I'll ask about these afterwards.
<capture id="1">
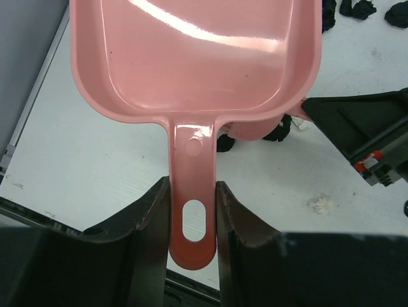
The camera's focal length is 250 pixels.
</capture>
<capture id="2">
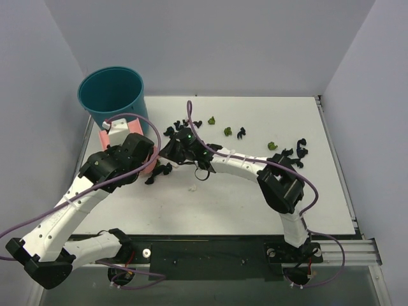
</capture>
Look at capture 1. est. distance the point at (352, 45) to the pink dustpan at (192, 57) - 36.5 cm
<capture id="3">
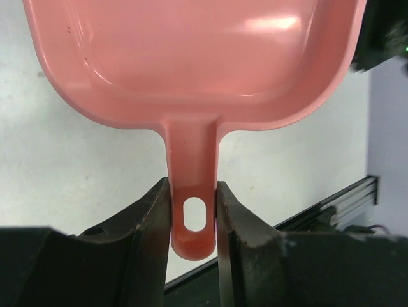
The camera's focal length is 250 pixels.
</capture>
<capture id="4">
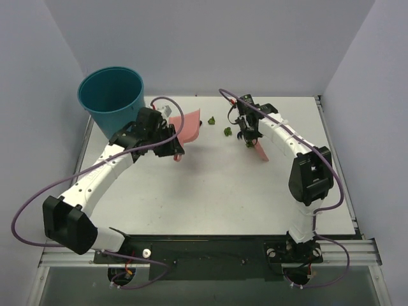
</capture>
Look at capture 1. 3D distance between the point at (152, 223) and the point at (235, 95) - 9.6 cm
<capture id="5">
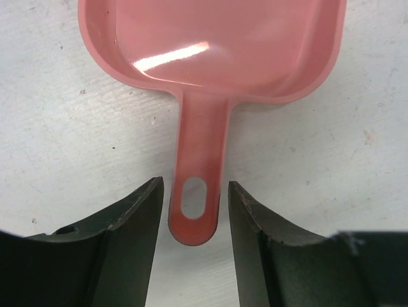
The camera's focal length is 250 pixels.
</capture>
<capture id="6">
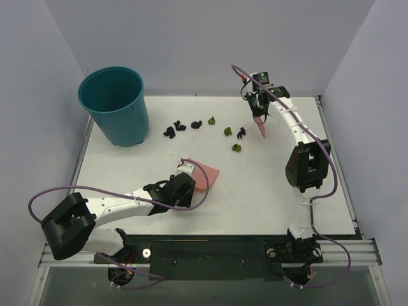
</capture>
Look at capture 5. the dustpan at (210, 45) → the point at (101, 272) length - 13.8 cm
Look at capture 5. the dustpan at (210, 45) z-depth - 15.5 cm
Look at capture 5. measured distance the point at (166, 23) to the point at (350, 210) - 18.1 cm
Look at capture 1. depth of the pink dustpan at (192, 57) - 15.0 cm
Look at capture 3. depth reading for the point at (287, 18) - 12.6 cm
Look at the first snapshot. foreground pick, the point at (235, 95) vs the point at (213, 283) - the point at (235, 95)
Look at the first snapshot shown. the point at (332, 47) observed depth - 39.6 cm
